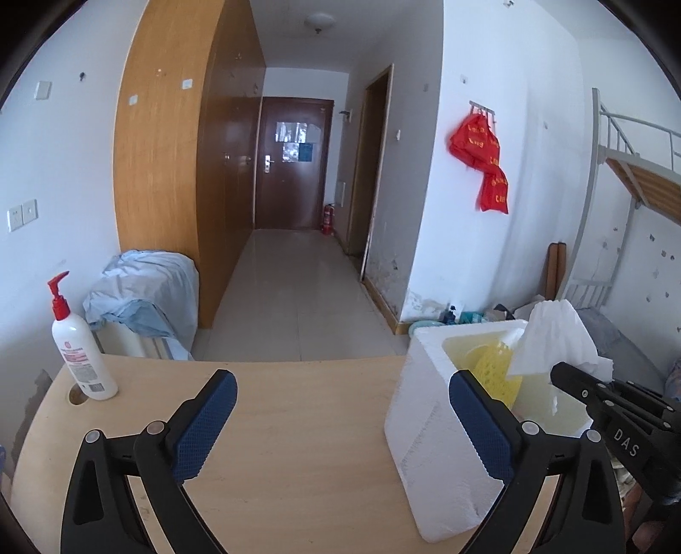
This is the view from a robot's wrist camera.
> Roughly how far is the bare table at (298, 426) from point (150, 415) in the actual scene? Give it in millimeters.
209 millimeters
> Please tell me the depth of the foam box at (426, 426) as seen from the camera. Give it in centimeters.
20.3 centimeters
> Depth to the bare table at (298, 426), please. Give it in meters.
0.296 meters
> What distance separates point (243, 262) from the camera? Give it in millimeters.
2540 millimeters
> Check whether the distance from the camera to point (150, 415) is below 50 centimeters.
yes
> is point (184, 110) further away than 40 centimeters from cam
yes
